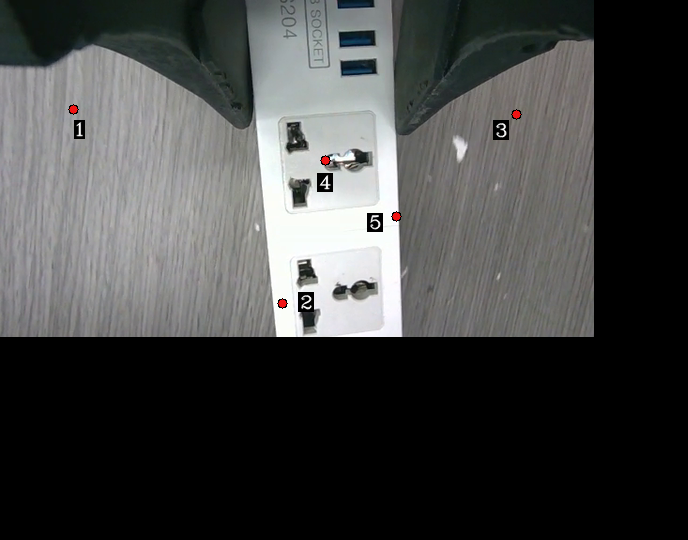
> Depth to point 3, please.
18.0 cm
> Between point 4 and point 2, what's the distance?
5.4 cm
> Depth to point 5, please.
14.7 cm
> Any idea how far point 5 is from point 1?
12.8 cm
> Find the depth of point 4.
14.2 cm
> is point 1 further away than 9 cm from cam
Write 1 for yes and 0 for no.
1
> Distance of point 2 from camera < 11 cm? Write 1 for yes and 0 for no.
0
